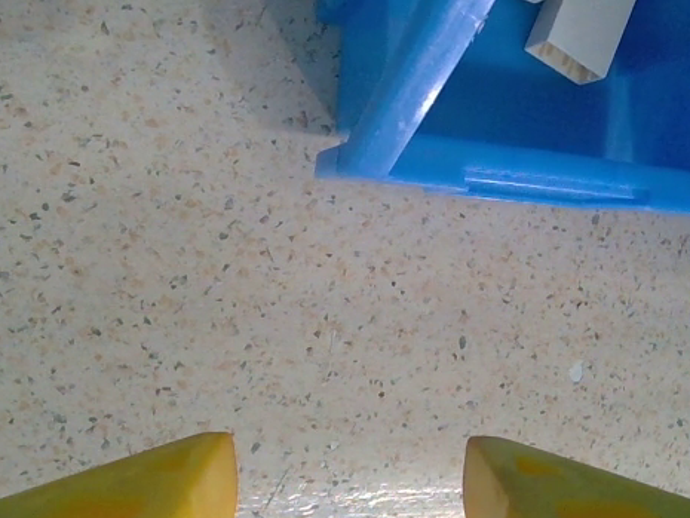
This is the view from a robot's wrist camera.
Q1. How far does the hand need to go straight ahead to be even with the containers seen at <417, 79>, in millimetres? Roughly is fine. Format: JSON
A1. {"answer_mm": 69}

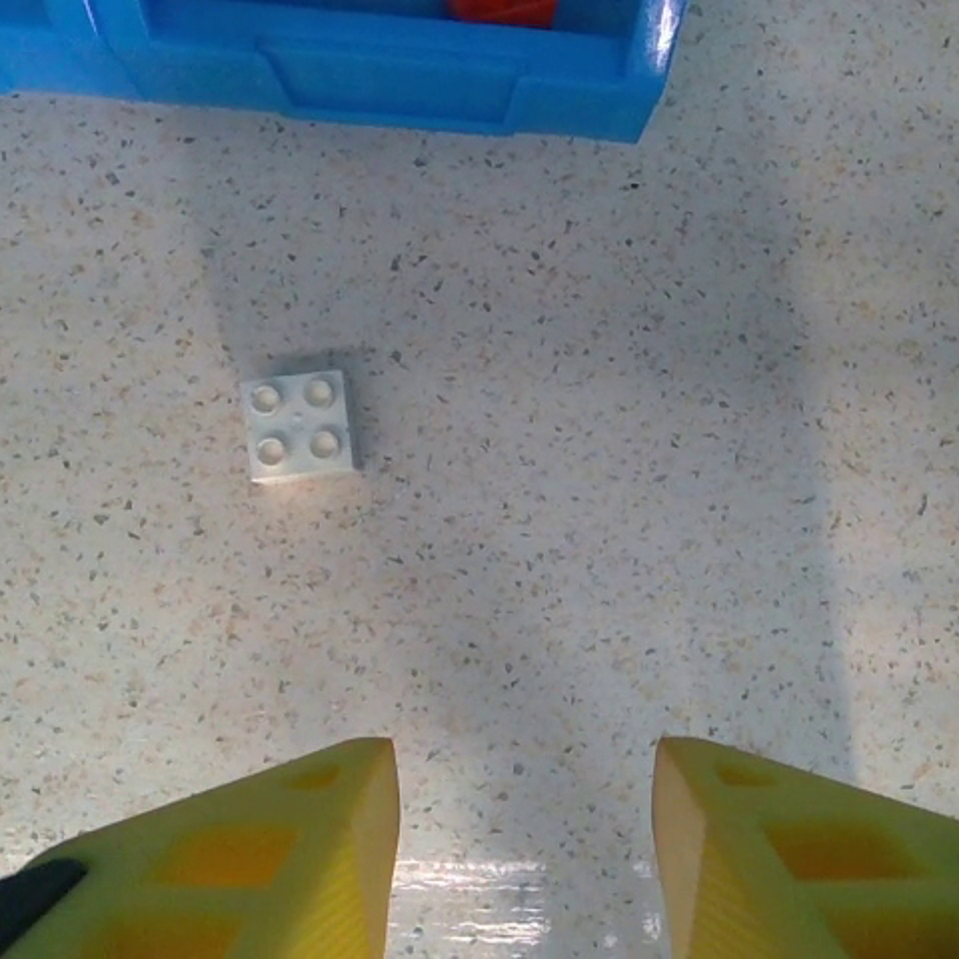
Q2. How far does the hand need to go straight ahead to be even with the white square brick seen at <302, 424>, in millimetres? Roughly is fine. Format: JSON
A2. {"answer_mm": 156}

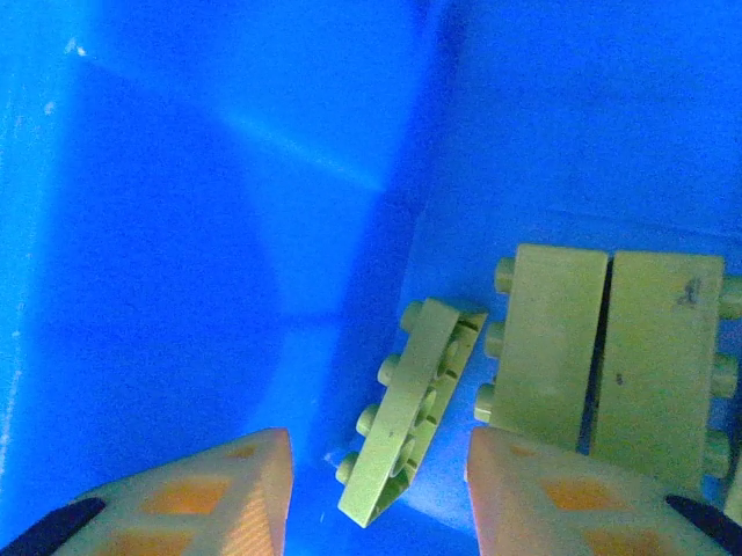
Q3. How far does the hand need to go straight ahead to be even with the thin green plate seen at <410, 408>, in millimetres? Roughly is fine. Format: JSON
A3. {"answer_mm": 27}

